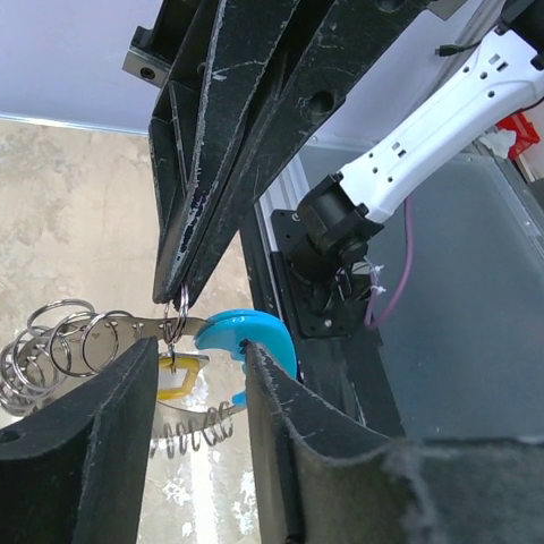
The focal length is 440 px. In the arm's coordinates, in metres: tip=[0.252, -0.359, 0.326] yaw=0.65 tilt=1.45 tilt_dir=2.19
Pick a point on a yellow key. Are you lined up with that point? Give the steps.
Yellow key: pixel (186, 362)
Where the gripper would land, going straight down: (188, 373)
Offset right in the picture: about -0.001 m
Offset up in the picture: about 0.004 m
Picture right, in the arm's axes = (cos(yaw), sin(yaw)) = (cos(0.65), sin(0.65)) = (0.796, 0.605)
Picture up, in the arm's axes = (-sin(yaw), cos(yaw)) = (-0.605, 0.796)
Move = offset right * picture right + offset up * picture up = -0.001 * (0.796, 0.605) + 0.004 * (-0.605, 0.796) = (-0.003, 0.003) m
Goal = tip + move = (0.252, -0.359) + (-0.003, 0.003) = (0.249, -0.356) m
Length of the move = sqrt((-0.003)^2 + 0.003^2) = 0.004 m
Lined up (within 0.02 m)? 0.004 < 0.02, so yes
